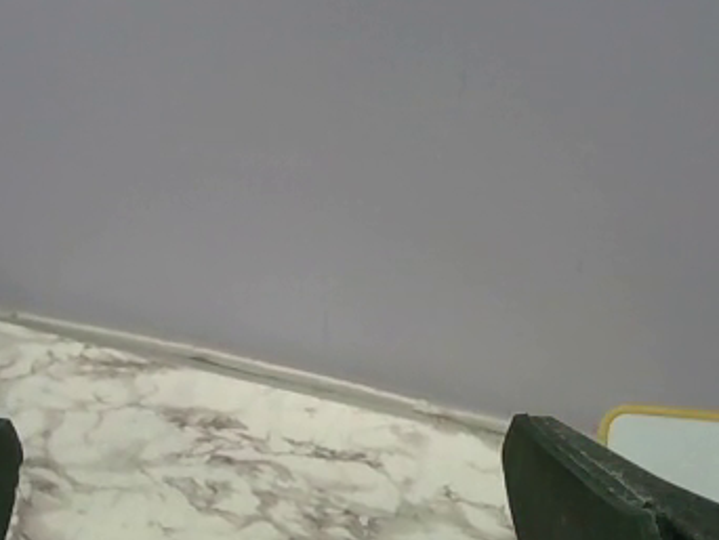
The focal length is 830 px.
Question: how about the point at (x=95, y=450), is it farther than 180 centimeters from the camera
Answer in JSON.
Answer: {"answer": false}

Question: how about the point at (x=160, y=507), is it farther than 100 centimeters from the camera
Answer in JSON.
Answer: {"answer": false}

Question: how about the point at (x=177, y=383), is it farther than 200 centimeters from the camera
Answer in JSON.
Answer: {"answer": false}

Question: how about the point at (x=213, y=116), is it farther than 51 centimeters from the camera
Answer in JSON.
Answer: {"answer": true}

